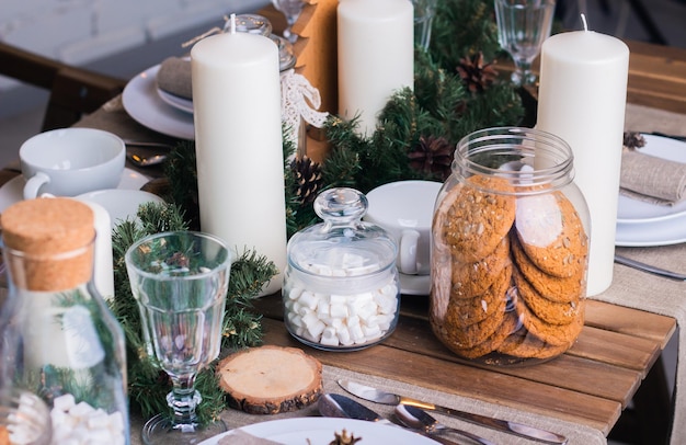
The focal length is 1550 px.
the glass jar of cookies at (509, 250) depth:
125.1 centimeters
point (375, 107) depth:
154.9 centimeters
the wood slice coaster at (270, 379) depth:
124.7 centimeters
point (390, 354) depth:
131.2 centimeters
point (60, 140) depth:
155.1 centimeters
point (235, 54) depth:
130.6 centimeters
